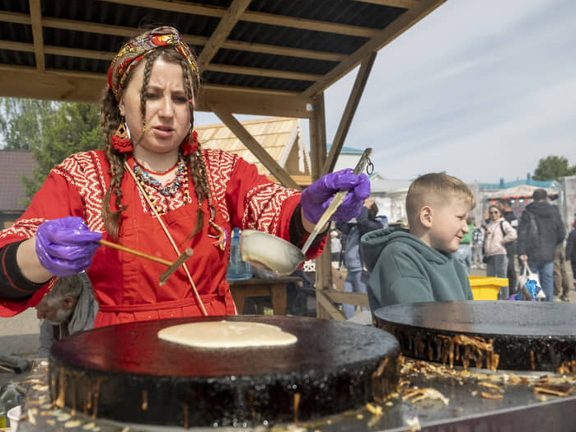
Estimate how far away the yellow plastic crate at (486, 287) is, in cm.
276.2
